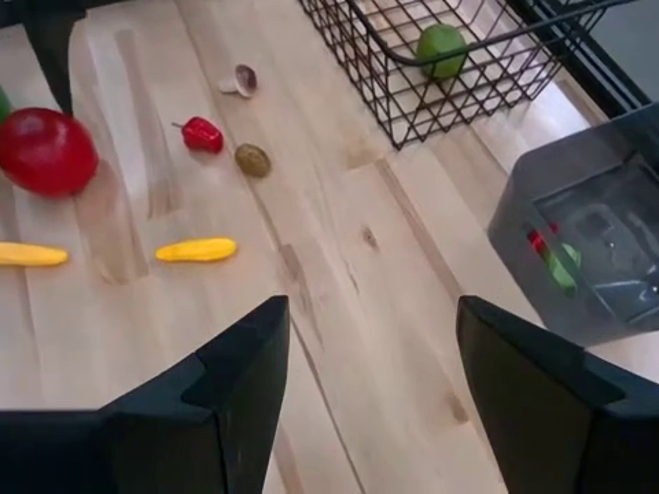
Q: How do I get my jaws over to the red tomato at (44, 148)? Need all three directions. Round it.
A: Left by 24 centimeters, up by 1 centimeter and forward by 24 centimeters.
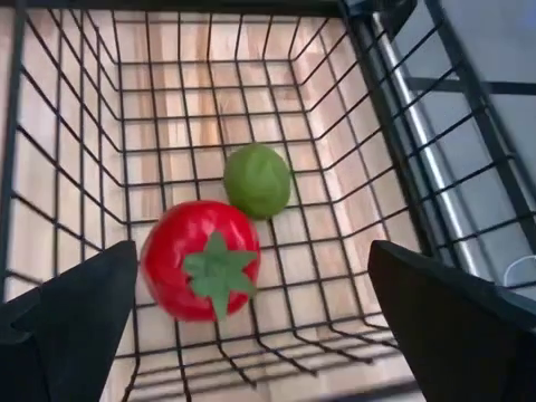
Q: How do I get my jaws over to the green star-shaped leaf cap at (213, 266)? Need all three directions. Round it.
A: Left by 2 centimeters, down by 4 centimeters and forward by 7 centimeters.
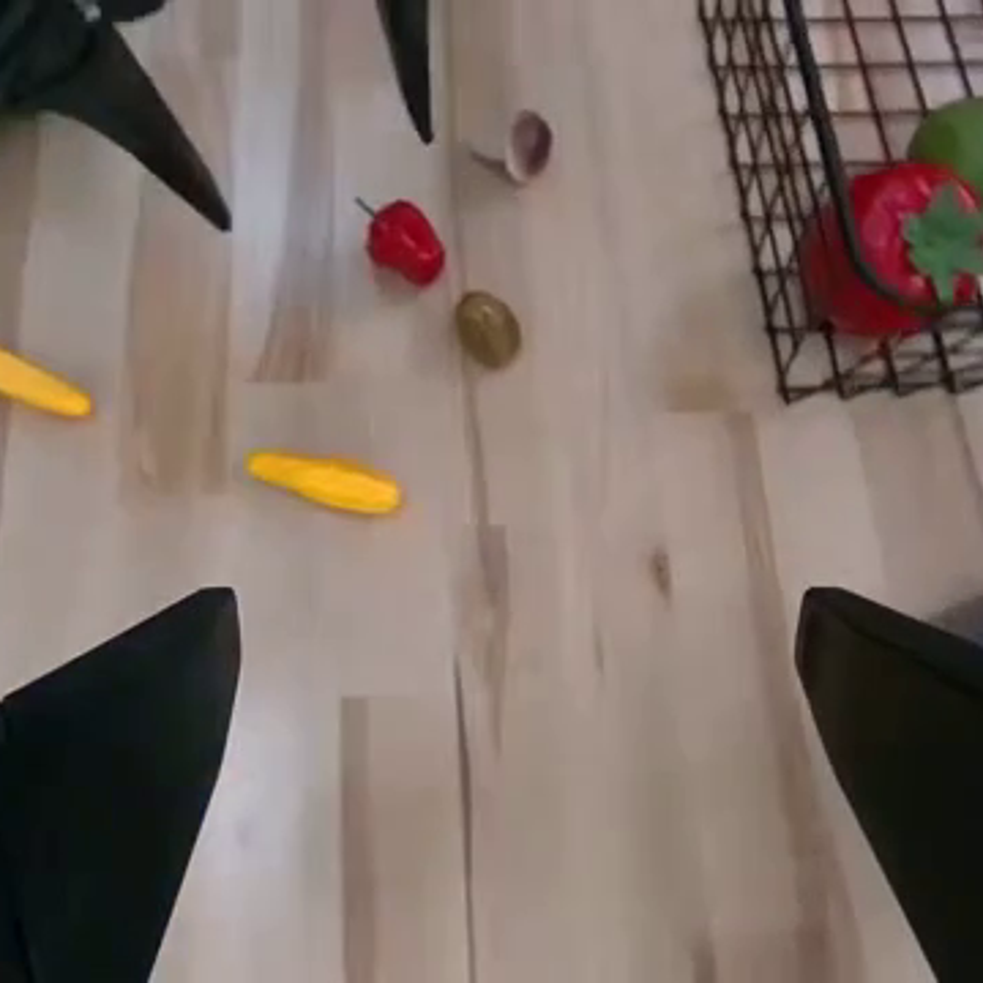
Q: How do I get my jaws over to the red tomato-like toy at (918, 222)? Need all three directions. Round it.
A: Right by 16 centimeters, up by 3 centimeters and forward by 25 centimeters.
